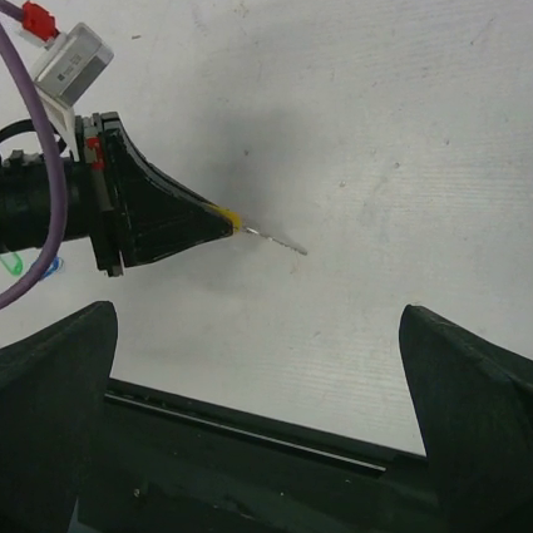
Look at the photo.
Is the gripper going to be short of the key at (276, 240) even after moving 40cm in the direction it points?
No

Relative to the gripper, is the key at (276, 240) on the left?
No

